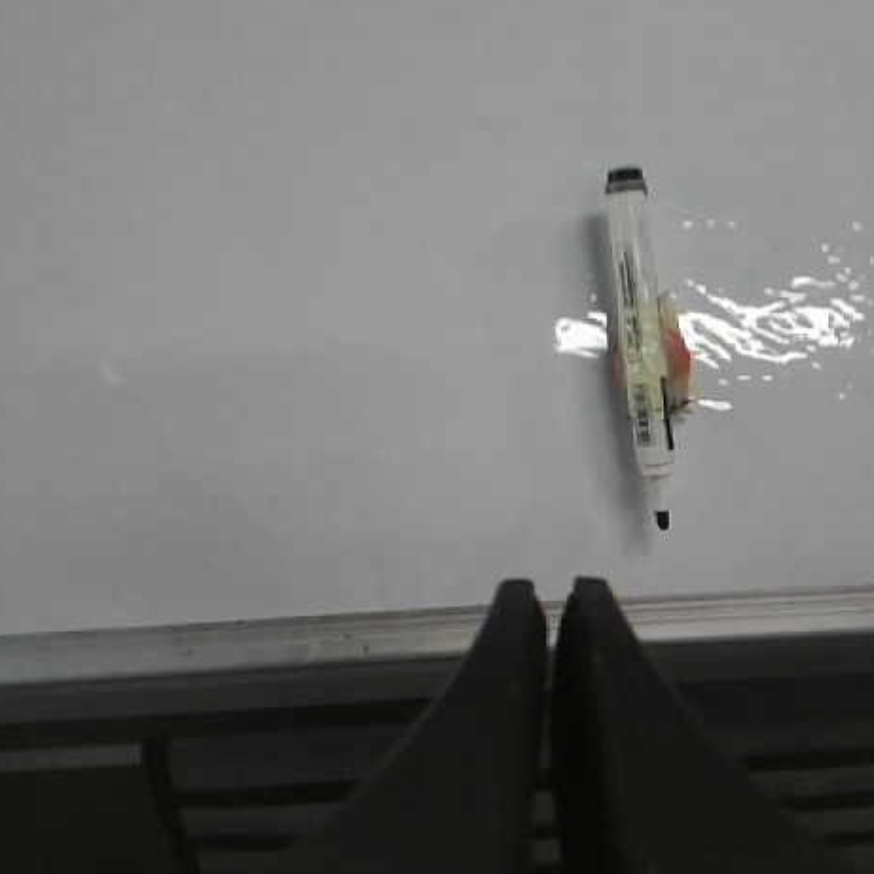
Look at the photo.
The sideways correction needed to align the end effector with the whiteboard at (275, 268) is 0.102 meters left.
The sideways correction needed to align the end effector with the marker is 0.035 meters right.
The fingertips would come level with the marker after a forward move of 0.229 meters.
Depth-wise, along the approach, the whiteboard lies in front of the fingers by 0.253 meters.
